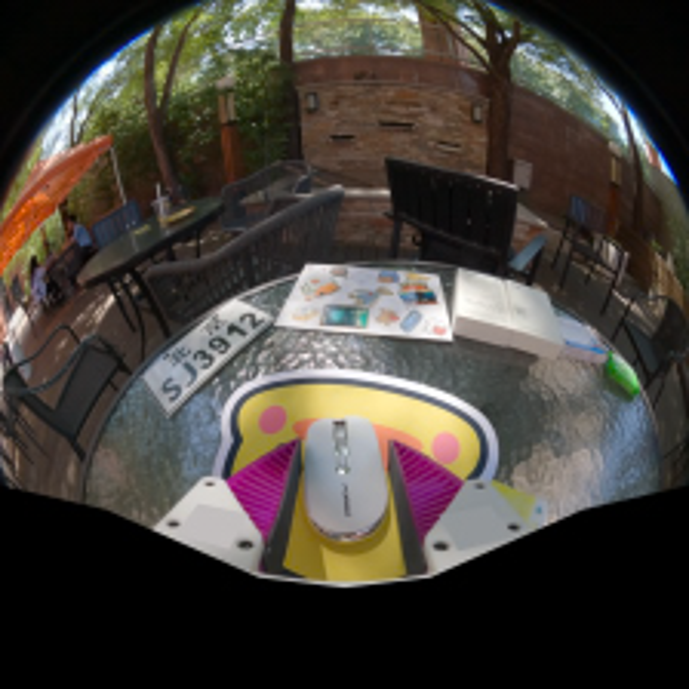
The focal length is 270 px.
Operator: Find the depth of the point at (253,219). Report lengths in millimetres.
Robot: Approximately 1600 millimetres
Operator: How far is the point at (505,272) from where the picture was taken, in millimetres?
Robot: Approximately 711 millimetres
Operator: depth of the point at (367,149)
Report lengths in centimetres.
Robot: Approximately 294.4 centimetres
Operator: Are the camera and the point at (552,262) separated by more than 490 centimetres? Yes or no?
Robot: No
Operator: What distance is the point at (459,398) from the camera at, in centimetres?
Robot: Approximately 23.5 centimetres
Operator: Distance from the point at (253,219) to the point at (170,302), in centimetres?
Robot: Approximately 110.2 centimetres
